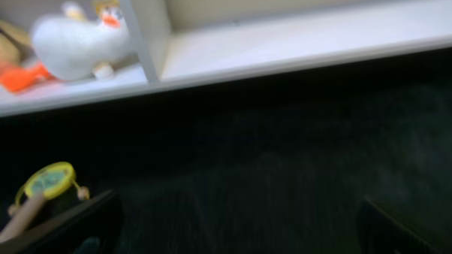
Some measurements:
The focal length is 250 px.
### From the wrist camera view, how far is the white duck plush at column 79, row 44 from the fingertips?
approx. 27.7 centimeters

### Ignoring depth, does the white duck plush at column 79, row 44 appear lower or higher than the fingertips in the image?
higher

